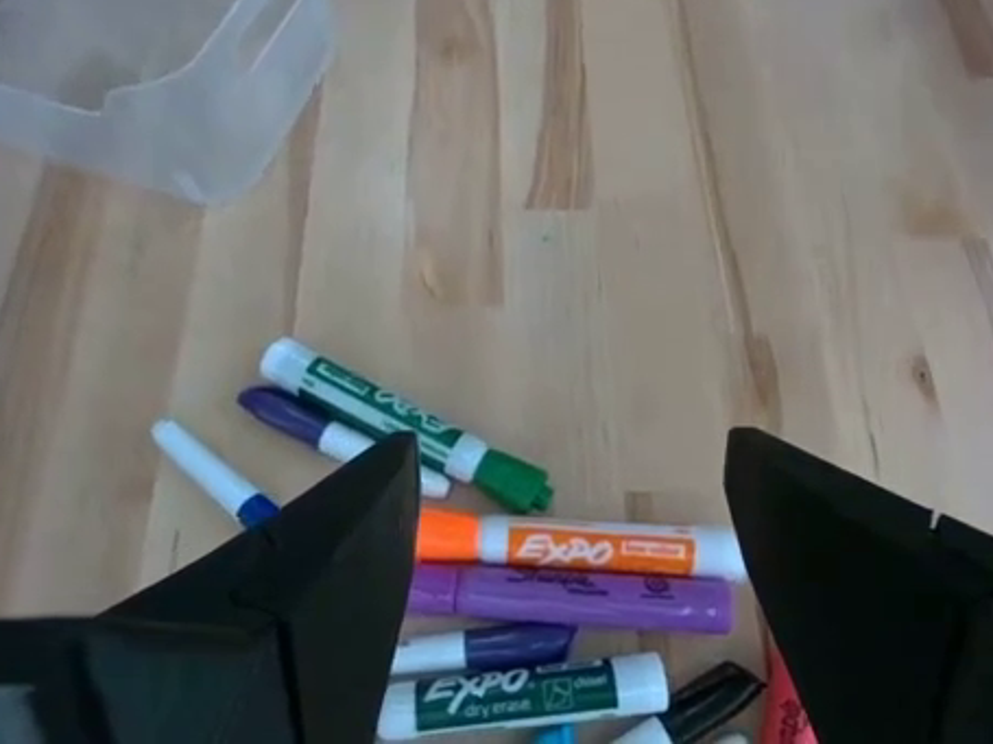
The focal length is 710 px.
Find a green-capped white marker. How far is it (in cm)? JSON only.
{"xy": [367, 406], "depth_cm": 26.2}
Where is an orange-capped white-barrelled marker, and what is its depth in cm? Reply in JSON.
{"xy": [692, 550], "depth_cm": 24.2}
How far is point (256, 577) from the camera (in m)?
0.063
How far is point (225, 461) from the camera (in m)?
0.269
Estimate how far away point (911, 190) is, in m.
0.329
